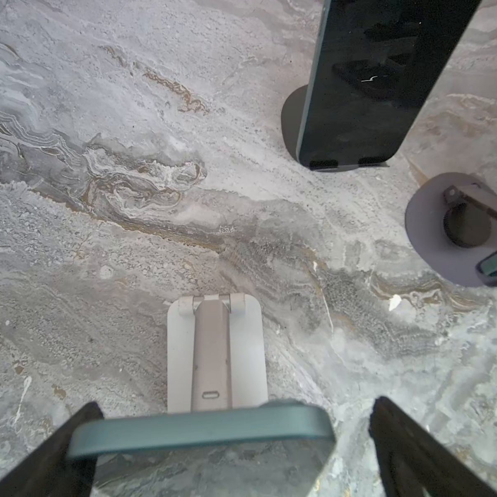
To avoid the small grey stand at (460, 223), the gripper should sidestep left.
For the white stand at (215, 325) versus the small grey stand at (460, 223) in the camera frame, the vertical direction is down.
Direction to move the gripper sideways, away from the white stand at (215, 325): right.
